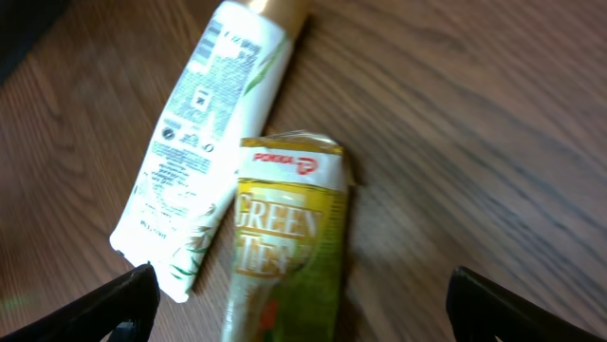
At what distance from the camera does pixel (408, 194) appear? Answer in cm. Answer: 17.0 cm from the camera.
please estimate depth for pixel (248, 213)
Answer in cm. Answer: Pixel (248, 213) sits about 14.8 cm away.
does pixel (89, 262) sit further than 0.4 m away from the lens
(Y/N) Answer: N.
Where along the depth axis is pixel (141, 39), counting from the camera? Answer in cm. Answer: Its depth is about 26.4 cm.
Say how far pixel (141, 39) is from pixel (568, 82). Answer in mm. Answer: Roughly 301 mm in a straight line.
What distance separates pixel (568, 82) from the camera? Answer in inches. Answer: Its depth is about 5.9 in.
